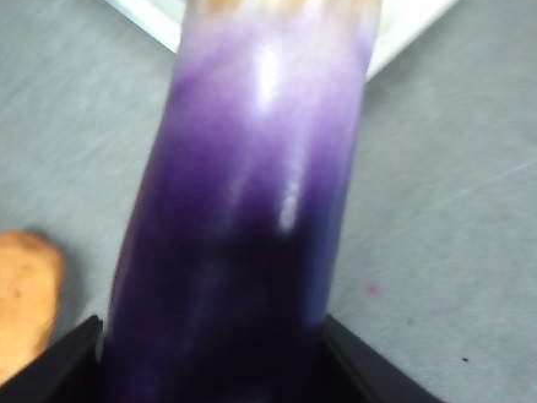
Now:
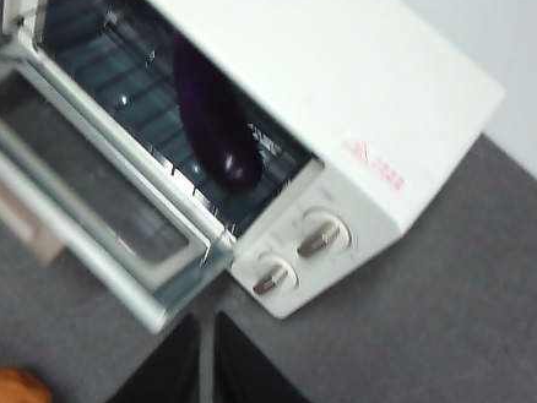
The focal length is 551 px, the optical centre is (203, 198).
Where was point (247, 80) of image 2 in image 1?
out of view
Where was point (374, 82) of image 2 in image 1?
out of view
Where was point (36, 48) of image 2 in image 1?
out of view
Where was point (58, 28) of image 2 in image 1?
out of view
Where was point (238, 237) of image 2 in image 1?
hidden
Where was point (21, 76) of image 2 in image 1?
out of view
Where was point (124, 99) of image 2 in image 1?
out of view
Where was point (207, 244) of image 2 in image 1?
hidden
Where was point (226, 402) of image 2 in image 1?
on the gripper
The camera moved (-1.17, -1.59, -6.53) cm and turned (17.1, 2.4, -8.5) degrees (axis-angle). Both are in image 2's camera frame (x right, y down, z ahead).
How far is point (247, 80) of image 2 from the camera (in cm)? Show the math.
In image 1: out of view, so can't triangulate
Depth by eye ~ 35.7 cm
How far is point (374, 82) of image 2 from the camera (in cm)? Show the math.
In image 1: out of view, so can't triangulate
Depth by eye ~ 40.3 cm
